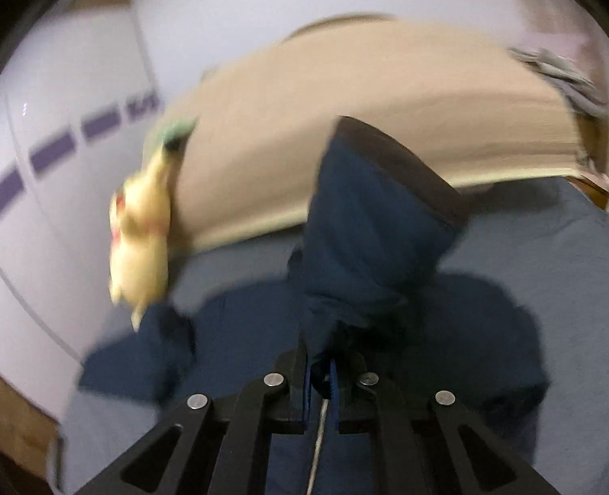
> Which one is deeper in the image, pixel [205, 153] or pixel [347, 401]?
pixel [205, 153]
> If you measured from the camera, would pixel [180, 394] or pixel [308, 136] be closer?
pixel [180, 394]
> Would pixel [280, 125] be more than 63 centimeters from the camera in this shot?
nope
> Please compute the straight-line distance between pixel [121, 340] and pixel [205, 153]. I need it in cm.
about 41.1 centimeters
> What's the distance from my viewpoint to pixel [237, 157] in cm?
about 42.8 centimeters
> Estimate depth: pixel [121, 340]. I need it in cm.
about 36.5 centimeters
